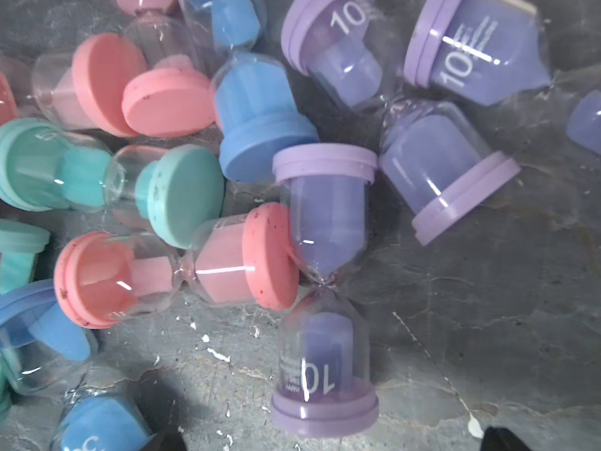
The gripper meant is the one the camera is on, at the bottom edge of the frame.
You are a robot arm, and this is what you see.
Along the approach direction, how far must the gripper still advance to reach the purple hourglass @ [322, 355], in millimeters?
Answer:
43 millimeters.
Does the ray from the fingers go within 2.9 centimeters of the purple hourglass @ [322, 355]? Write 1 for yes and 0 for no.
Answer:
1
